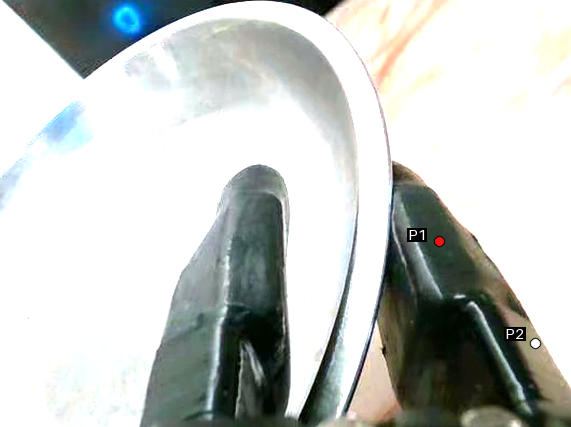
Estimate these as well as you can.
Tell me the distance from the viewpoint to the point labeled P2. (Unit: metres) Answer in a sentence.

It's about 0.07 m away.

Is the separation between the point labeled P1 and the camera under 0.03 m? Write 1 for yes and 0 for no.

0

